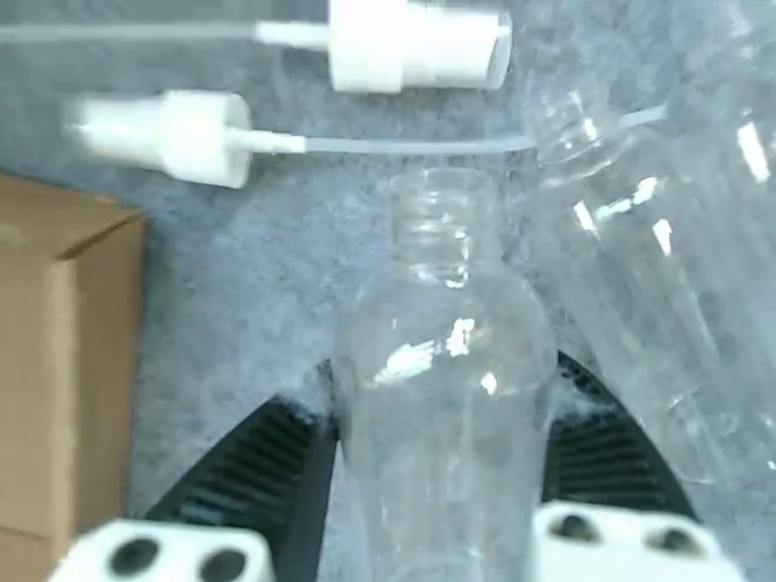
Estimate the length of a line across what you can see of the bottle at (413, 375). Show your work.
Physical size ≈ 4.7 cm
Edges: (335, 375), (554, 375)
Size in pixels = 554 - 335 = 219 px
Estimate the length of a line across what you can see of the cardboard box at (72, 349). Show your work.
Physical size ≈ 10.1 cm
Edges: (72, 192), (72, 537)
Size in pixels = 537 - 192 = 345 px
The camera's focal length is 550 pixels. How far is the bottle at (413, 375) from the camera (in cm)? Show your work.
Distance from the camera = focal length × physical size / size in pixels = 550 × 4.7 / 219 = 11.8 cm
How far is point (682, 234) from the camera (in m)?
0.154
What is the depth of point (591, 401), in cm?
10.9
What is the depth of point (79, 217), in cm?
14.3
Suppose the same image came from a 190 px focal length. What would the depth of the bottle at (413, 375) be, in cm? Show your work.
Distance from the camera = focal length × physical size / size in pixels = 190 × 4.7 / 219 = 4.1 cm
